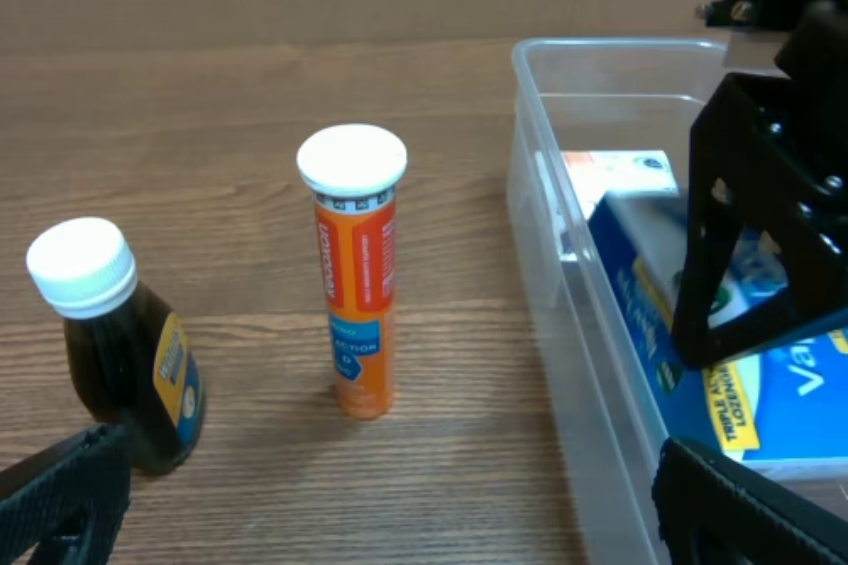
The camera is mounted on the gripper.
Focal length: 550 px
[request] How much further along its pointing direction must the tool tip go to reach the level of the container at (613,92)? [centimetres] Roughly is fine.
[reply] 28 centimetres
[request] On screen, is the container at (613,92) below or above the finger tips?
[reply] above
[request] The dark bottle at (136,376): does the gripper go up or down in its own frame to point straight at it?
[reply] down
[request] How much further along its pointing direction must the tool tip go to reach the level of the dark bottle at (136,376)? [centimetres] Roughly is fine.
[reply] 9 centimetres
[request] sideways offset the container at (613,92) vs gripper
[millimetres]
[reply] 137 millimetres right
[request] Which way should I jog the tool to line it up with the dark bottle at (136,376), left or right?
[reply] left
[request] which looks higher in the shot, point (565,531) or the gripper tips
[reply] the gripper tips
